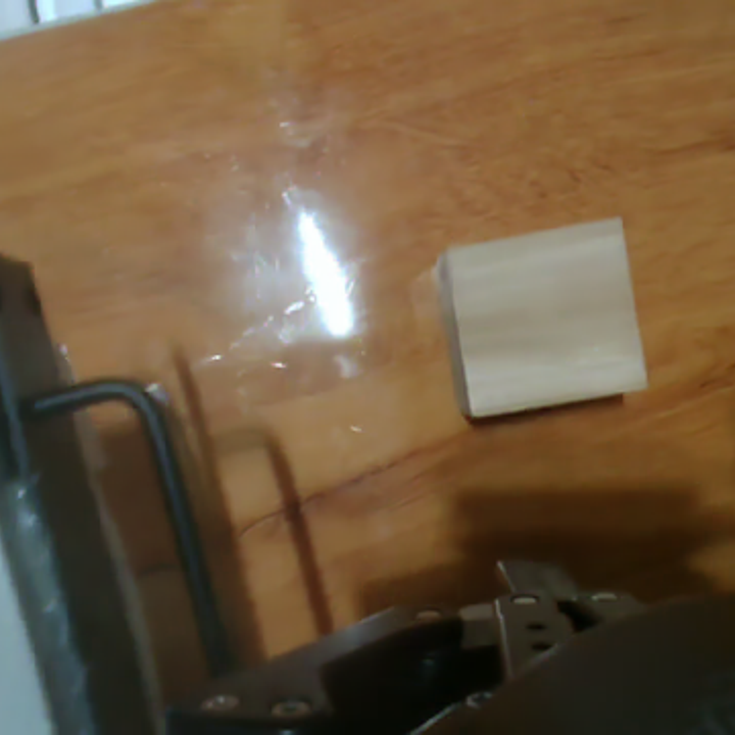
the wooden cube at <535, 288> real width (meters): 0.06
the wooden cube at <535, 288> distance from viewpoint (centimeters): 31
